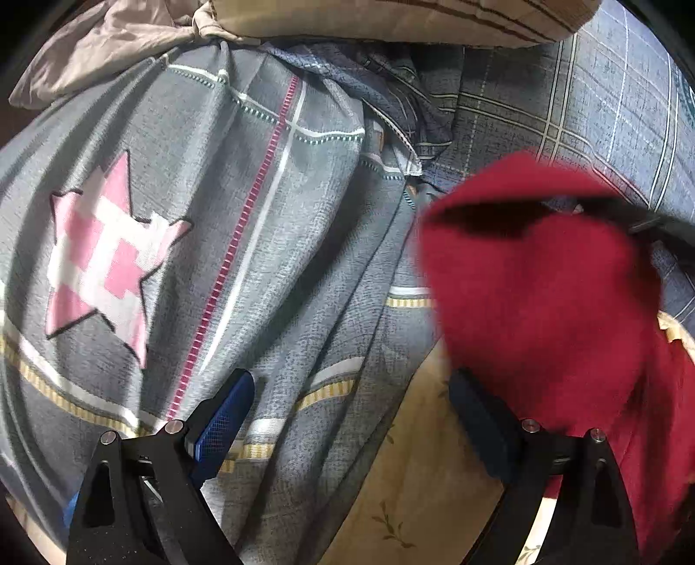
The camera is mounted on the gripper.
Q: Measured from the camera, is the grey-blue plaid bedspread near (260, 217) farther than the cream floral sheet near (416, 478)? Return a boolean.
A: true
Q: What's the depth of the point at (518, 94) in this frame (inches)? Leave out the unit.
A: 7.5
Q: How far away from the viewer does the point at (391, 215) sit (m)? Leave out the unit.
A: 0.233
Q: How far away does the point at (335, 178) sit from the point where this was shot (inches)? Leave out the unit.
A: 6.5
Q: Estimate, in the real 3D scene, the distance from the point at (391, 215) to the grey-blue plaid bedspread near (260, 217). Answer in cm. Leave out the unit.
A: 12.2
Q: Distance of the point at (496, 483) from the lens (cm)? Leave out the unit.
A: 9.4
